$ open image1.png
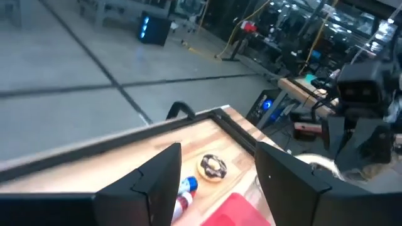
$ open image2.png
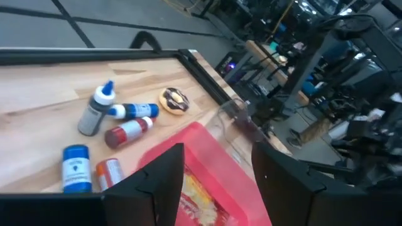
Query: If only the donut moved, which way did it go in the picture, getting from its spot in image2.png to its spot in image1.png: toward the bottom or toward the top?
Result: Toward the bottom
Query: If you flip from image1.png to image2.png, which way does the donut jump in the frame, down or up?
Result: Up
